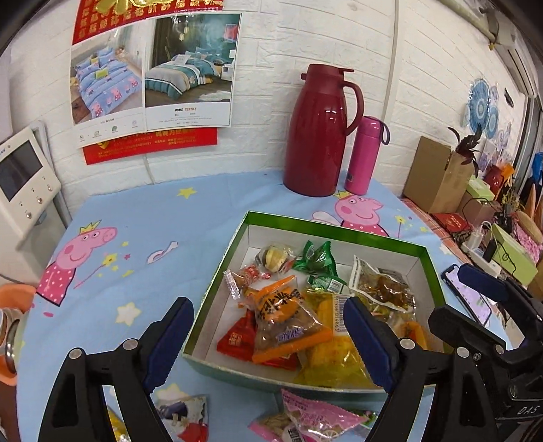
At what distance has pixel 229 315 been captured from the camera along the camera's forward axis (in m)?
0.24

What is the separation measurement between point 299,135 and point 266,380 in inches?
17.27

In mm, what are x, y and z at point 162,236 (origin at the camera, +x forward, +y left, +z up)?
(352, 194, -24)

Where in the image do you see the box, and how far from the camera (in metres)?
[333, 227], 0.289 metres

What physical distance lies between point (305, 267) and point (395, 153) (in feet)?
1.96

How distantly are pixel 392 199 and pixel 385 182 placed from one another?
22.2 cm

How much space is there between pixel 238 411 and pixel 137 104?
0.56m

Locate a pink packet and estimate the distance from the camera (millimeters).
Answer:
(305, 422), 115 millimeters

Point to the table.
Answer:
[154, 218]

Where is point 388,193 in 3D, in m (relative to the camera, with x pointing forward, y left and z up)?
(0.551, -0.330, 0.085)

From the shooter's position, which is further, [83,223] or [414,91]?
[414,91]

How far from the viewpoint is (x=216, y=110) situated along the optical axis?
430 millimetres

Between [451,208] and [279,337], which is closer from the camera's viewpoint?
[279,337]

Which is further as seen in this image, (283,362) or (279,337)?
(283,362)

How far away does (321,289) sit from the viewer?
9.32 inches

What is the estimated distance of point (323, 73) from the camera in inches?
14.11

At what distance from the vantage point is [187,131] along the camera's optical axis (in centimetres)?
44.4

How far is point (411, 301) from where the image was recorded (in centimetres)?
21.6

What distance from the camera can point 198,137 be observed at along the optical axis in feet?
1.51

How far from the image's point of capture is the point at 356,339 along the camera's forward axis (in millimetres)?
87
